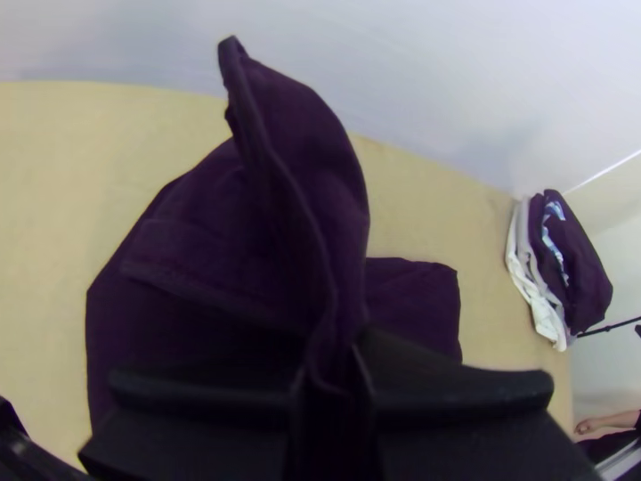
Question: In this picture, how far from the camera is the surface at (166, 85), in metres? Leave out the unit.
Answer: 0.420

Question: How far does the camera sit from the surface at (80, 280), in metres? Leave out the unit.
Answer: 0.205

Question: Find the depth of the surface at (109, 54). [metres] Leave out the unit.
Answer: 0.331

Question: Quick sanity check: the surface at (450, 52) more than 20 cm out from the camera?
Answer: yep

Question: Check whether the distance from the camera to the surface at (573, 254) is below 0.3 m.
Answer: nope

